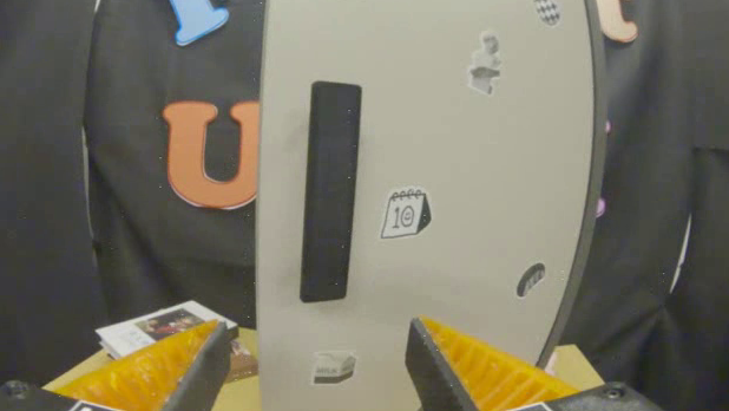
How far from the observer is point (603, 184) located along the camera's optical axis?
0.87m

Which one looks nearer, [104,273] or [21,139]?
[21,139]

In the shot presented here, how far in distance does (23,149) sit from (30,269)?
36.7 centimetres

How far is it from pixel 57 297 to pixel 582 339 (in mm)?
1539

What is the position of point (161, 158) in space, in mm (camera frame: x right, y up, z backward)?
(-534, 135, -894)

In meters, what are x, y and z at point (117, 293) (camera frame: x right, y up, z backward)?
(-0.731, -0.327, -0.945)

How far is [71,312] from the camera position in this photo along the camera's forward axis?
2.649 feet

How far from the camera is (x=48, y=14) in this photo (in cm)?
61.4

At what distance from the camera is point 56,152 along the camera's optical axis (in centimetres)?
74.9

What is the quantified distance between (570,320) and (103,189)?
4.662ft

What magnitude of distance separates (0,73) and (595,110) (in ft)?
3.85

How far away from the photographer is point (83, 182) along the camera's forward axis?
0.84 meters

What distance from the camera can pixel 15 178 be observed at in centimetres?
63.9

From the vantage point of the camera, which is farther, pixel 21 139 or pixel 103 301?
pixel 103 301

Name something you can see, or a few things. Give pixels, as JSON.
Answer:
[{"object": "shoe cabinet door", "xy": [441, 137]}]

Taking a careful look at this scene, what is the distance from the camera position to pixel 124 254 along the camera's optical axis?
0.92m

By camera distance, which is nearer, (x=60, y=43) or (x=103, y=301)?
(x=60, y=43)

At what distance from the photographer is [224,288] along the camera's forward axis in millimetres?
944
